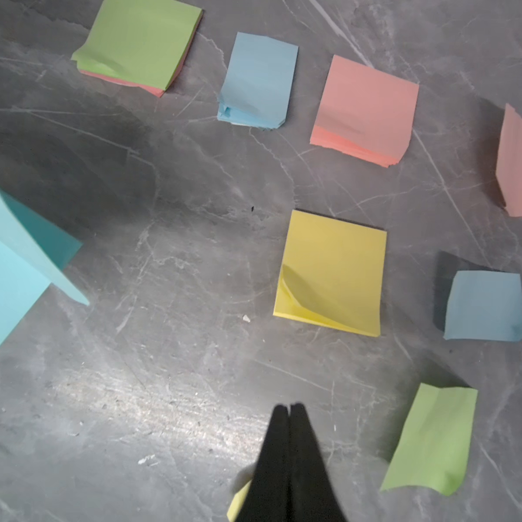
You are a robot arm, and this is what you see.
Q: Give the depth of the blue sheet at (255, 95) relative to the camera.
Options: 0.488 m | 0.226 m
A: 0.226 m
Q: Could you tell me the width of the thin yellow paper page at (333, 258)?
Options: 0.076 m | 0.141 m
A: 0.076 m
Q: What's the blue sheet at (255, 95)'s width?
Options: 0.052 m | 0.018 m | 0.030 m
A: 0.052 m
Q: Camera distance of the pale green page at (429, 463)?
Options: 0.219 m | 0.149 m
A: 0.219 m
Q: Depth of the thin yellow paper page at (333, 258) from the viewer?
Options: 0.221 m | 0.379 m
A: 0.221 m
